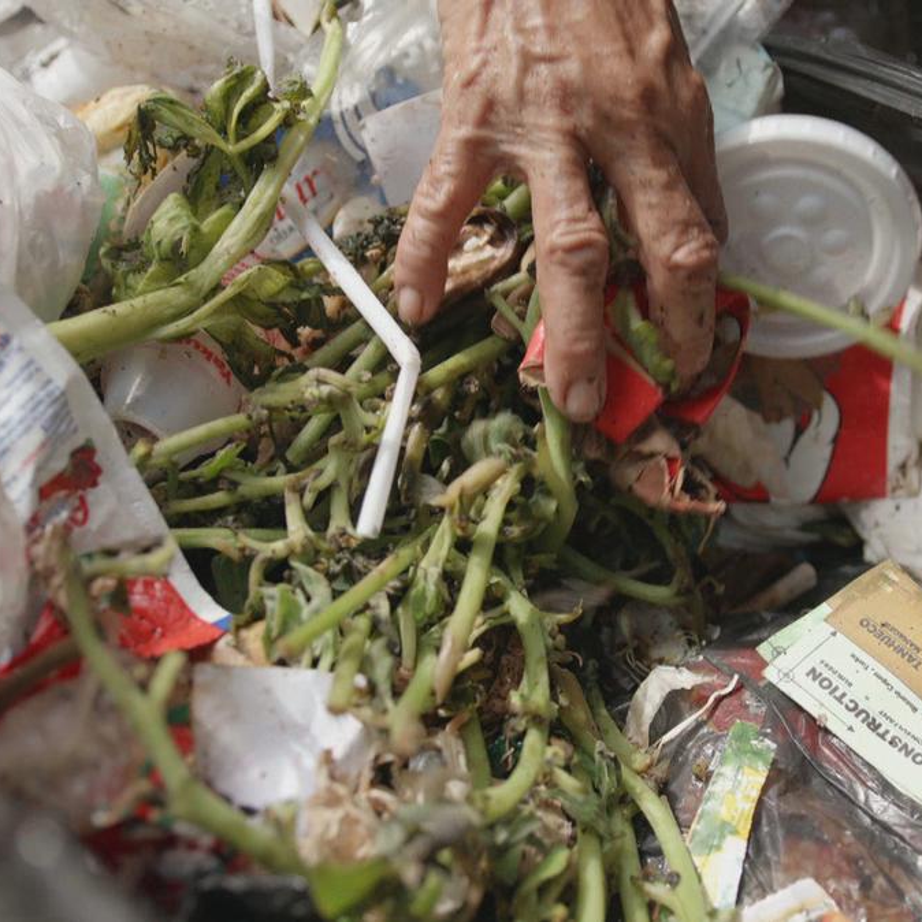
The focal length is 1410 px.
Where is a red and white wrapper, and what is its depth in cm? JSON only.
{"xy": [56, 446], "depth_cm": 45.0}
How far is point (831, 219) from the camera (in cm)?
56.7
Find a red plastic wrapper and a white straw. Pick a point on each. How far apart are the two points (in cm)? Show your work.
Red plastic wrapper: pixel (640, 385), depth ≈ 52.9 cm
White straw: pixel (391, 345), depth ≈ 52.4 cm
Difference in the image plane ≈ 9.4 cm
Depth difference = 52.9 - 52.4 = 0.5 cm
Straight-line distance = √(difference in the image plane² + depth difference²) = √(9.4² + 0.5²) = 9.4 cm
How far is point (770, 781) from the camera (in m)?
0.54
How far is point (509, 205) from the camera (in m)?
0.58
